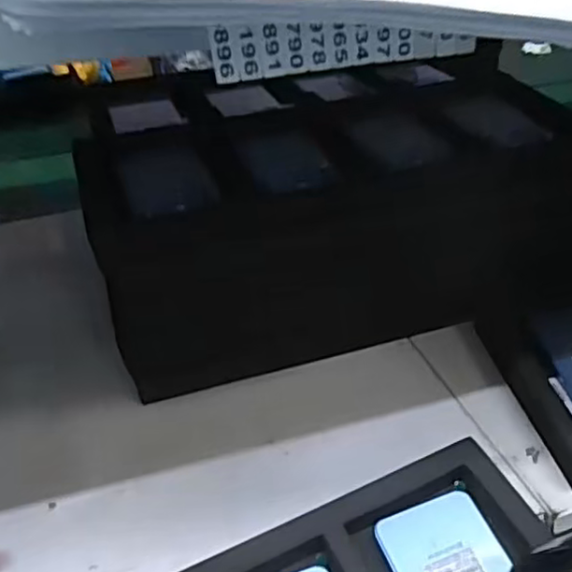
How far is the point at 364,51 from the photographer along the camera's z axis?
30.5 centimetres

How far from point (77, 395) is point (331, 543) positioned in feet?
1.09

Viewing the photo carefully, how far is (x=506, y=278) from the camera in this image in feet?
2.05

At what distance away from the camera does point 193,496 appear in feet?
1.63

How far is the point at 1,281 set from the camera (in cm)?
81.2

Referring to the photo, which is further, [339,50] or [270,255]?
[270,255]

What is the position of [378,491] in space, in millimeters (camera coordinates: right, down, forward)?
(62, 140, 432)

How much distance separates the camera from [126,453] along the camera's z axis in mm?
538

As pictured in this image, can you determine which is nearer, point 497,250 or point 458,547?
point 458,547

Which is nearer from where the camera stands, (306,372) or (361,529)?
(361,529)

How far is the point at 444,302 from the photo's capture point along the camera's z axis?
0.64 m

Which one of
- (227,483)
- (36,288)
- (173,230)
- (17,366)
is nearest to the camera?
(227,483)

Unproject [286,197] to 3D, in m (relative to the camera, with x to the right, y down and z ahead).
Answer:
(0.002, -0.078, 0.617)

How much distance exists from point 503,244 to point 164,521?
0.40 m

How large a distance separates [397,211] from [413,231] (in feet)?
0.08

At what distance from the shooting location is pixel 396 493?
1.419ft

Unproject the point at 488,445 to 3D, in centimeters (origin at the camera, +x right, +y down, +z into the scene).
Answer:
(16.5, 12.9, 51.1)

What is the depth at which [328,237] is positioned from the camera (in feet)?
2.06

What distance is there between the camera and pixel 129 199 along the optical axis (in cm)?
59.1

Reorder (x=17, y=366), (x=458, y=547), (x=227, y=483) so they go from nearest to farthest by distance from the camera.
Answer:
(x=458, y=547)
(x=227, y=483)
(x=17, y=366)

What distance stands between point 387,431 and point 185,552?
0.19 m

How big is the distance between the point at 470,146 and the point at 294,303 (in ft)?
0.73

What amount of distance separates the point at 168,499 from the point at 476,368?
0.29m
